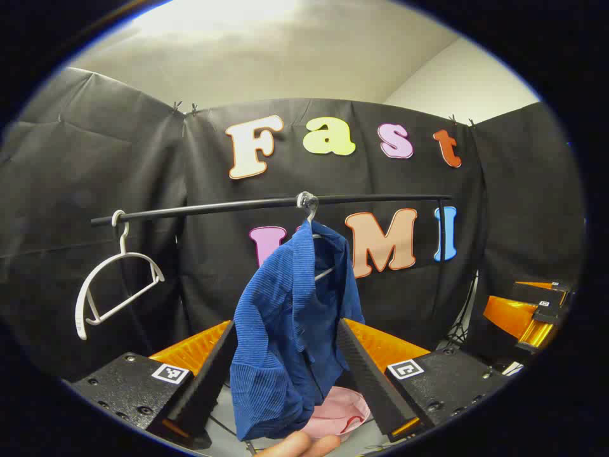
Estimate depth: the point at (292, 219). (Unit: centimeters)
76.6
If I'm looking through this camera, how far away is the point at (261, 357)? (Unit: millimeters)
183
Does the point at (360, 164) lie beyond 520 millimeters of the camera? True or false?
true
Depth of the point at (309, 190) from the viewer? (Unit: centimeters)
77.1
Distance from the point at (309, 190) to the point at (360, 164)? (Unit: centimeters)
26.2
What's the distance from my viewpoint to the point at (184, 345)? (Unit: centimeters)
8.8
